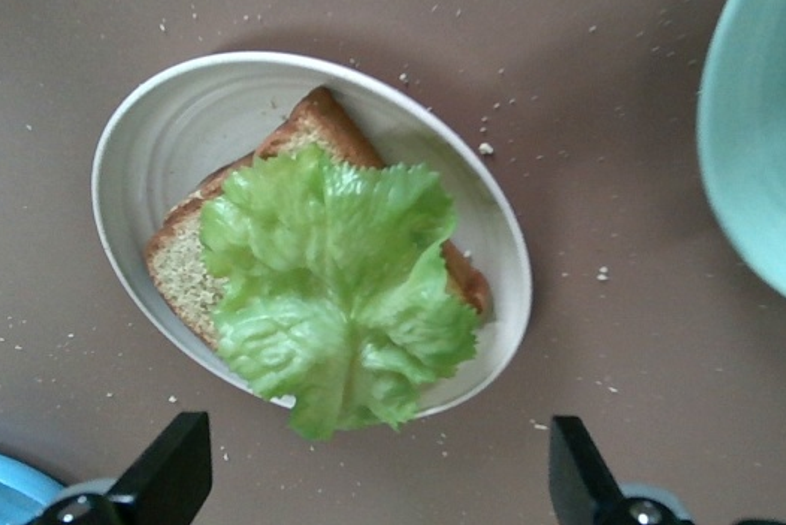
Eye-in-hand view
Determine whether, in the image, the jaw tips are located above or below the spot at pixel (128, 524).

Above.

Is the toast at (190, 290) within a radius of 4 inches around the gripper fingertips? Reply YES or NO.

NO.

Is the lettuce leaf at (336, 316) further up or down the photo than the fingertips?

Up.

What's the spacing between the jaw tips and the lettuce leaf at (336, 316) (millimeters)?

52 millimeters.

